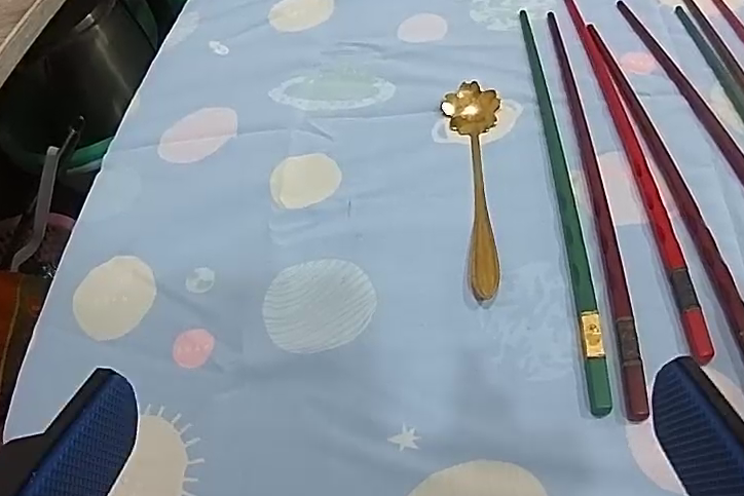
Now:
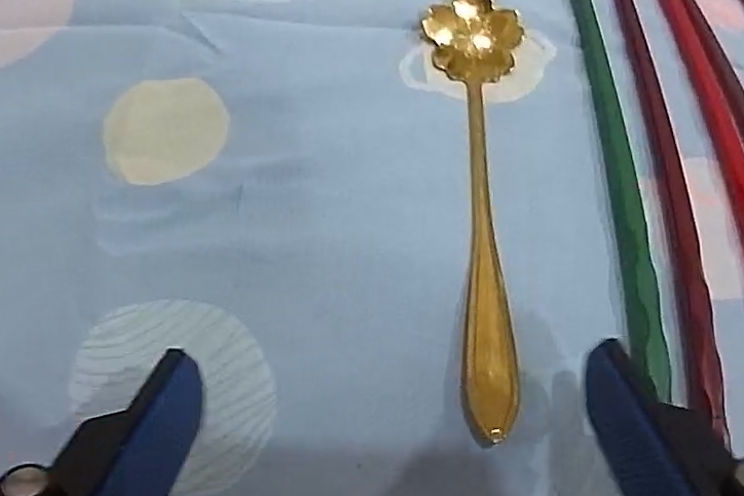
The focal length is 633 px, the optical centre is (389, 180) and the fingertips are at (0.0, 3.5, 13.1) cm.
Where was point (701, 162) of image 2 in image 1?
[614, 155]
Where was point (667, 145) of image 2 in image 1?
[588, 150]
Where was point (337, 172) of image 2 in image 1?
[401, 190]
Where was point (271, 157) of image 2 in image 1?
[365, 188]
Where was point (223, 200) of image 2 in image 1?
[341, 211]
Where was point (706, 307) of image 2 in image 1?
[611, 231]
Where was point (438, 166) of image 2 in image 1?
[455, 180]
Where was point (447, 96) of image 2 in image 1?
[459, 143]
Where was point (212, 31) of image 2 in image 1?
[325, 127]
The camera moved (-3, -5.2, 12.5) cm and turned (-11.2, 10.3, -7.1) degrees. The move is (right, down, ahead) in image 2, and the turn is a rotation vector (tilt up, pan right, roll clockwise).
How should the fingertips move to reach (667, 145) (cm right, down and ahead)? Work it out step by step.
Same point in image 1: (588, 150)
Lens distortion: noticeable, but triangulation still works here
Corrected for the turn = (588, 150) rotated by (11.2, -10.3, 7.1) degrees = (481, 45)
Shift in x = 481 − 667 = -186 px
Pixels from centre = 481 − 389 = 92 px
Depth = (focal length × move right − pixels from centre × move ahead) / shift = (633 × (-3) − 92 × 12.5) / (-186) = (-1899 − 1150) / (-186) = -3049 / (-186) = 16.4 cm
Right of the camera ≈ 7.7 cm
Down from the camera ≈ -1.0 cm
From the fingertips = (right, down, depth) − fingertips = (7.7, -1.0, 16.4) − (0.0, 3.5, 13.1) = (7.7, -4.5, 3.3) cm
Would closing now pinch that exact spot? no
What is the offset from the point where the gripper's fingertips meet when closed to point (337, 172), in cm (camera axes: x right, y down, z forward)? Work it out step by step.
Same point in image 1: (401, 190)
Lens distortion: small
Corrected for the turn = (401, 190) rotated by (11.2, -10.3, 7.1) degrees = (292, 59)
Shift in y = 59 − 172 = -113 px
Pixels from centre = 59 − 180 = -121 px
Depth = (focal length × move down − pixels from centre × move ahead) / shift = (633 × (-5.2) − (-121) × 12.5) / (-113) = (-3291.6 − (-1512.5)) / (-113) = -1779.1 / (-113) = 15.7 cm
Right of the camera = (x − centre x) × depth / focal length = (337 − 389) × 15.7 / 633 = -1.3 cm
Down from the camera = (y − centre y) × depth / focal length = (172 − 180) × 15.7 / 633 = -0.2 cm
From the fingertips = (right, down, depth) − fingertips = (-1.3, -0.2, 15.7) − (0.0, 3.5, 13.1) = (-1.3, -3.7, 2.6) cm
Would closing now pinch that exact spot? no
